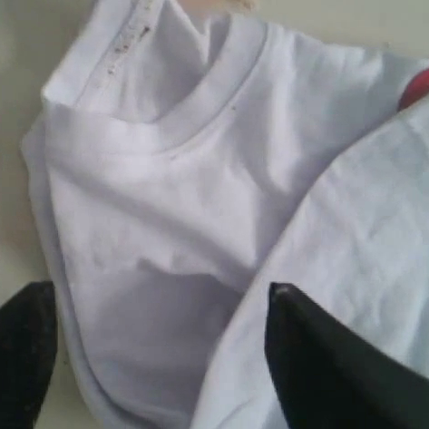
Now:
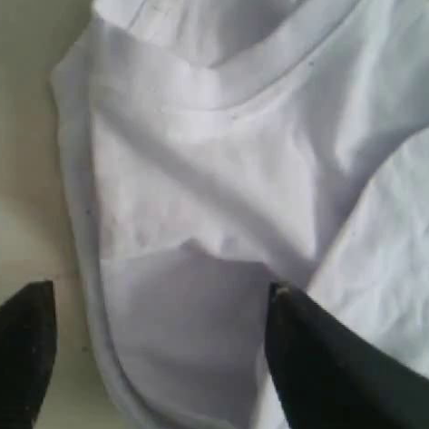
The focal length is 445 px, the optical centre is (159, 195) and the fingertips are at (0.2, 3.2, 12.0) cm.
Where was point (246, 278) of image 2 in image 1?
[199, 290]
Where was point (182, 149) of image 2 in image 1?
[123, 187]
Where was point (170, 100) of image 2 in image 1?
[109, 151]
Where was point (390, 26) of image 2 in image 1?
[296, 69]
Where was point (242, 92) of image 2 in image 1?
[179, 138]
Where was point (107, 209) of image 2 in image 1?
[65, 241]
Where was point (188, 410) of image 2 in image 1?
[151, 405]
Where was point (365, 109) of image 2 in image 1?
[290, 137]
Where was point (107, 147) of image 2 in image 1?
[61, 192]
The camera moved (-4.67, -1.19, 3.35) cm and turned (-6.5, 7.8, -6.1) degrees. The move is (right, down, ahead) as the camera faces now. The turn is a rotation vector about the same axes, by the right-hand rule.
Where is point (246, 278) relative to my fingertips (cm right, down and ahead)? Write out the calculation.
Same point in image 1: (199, 290)
Lens distortion: small
With the camera's turn undone = (199, 290) rotated by (6.5, -7.8, 6.1) degrees = (131, 239)
Shift in x = 131 - 246 = -115 px
Pixels from centre = 131 - 159 = -28 px
Depth = (focal length × move right - pixels from centre × move ahead) / shift = (445 × (-4.67) - (-28) × 3.35) / (-115) = (-2078.15 - (-93.8)) / (-115) = -1984.35 / (-115) = 17.3 cm
Right of the camera = (x - centre x) × depth / focal length = (246 - 159) × 17.3 / 445 = 3.4 cm
Down from the camera = (y - centre y) × depth / focal length = (278 - 195) × 17.3 / 445 = 3.2 cm
From the fingertips = (right, down, depth) - fingertips = (3.4, 3.2, 17.3) - (0.2, 3.2, 12.0) = (3.2, 0.0, 5.3) cm
If I closed now, would that point be between the fingertips? no
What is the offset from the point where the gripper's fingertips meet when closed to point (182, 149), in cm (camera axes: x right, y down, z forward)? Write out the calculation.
Same point in image 1: (123, 187)
Lens distortion: small
With the camera's turn undone = (123, 187) rotated by (6.5, -7.8, 6.1) degrees = (64, 128)
Shift in x = 64 - 182 = -118 px
Pixels from centre = 64 - 159 = -95 px
Depth = (focal length × move right - pixels from centre × move ahead) / shift = (445 × (-4.67) - (-95) × 3.35) / (-118) = (-2078.15 - (-318.25)) / (-118) = -1759.9 / (-118) = 14.9 cm
Right of the camera = (x - centre x) × depth / focal length = (182 - 159) × 14.9 / 445 = 0.8 cm
Down from the camera = (y - centre y) × depth / focal length = (149 - 195) × 14.9 / 445 = -1.5 cm
From the fingertips = (right, down, depth) - fingertips = (0.8, -1.5, 14.9) - (0.2, 3.2, 12.0) = (0.6, -4.7, 2.9) cm
If I closed now, would that point be between the fingertips? no
